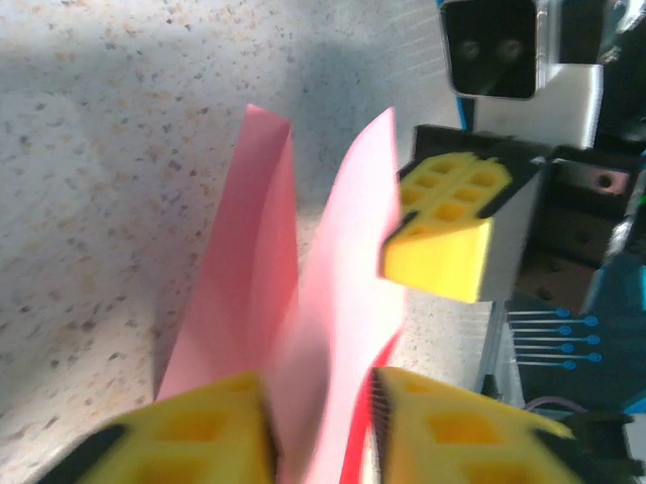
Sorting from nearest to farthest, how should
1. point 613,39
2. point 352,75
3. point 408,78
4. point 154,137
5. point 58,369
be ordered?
point 58,369, point 154,137, point 613,39, point 352,75, point 408,78

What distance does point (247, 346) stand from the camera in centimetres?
15.5

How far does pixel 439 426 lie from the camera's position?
0.068 m

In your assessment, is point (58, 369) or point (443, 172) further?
point (443, 172)

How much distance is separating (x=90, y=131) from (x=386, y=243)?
99mm

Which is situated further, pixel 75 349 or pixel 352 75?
pixel 352 75

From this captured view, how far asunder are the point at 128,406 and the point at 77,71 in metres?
0.098

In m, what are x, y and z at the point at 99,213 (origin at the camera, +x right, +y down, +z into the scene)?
(-0.064, -0.008, 0.112)

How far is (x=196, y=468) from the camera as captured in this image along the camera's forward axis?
2.19 inches

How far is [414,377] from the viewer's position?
3.19 inches

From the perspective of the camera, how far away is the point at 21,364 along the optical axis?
9.3 centimetres

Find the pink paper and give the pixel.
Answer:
(343,262)

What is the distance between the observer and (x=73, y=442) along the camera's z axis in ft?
0.330

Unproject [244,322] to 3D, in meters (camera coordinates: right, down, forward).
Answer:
(-0.031, 0.032, 0.155)

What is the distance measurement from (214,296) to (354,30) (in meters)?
0.222

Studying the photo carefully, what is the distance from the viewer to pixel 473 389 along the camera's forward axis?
17.99 inches

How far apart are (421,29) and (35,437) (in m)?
0.467

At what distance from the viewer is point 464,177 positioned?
6.17 inches
